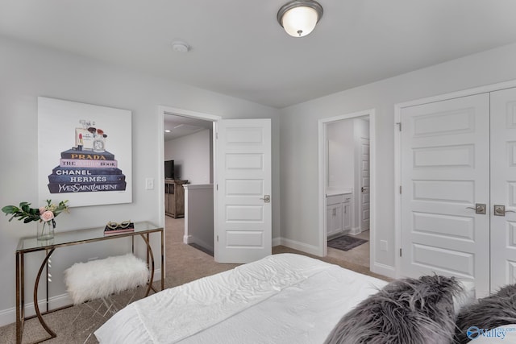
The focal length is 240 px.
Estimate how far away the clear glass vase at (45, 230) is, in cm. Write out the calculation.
Opposite edges: (43, 221), (43, 240)
True size: about 16.9 cm
Size in pixels = 240 - 221 = 19 px
Distance from the camera = focal length * true size / size in pixels = 240 * 16.9 / 19 = 213.5 cm
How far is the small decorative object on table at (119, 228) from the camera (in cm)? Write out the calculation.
Opposite edges: (104, 229), (134, 225)
True size: about 29.0 cm
Size in pixels = sqrt((134 - 104)^2 + (229 - 225)^2) = 30 px
Distance from the camera = focal length * true size / size in pixels = 240 * 29.0 / 30 = 232.0 cm
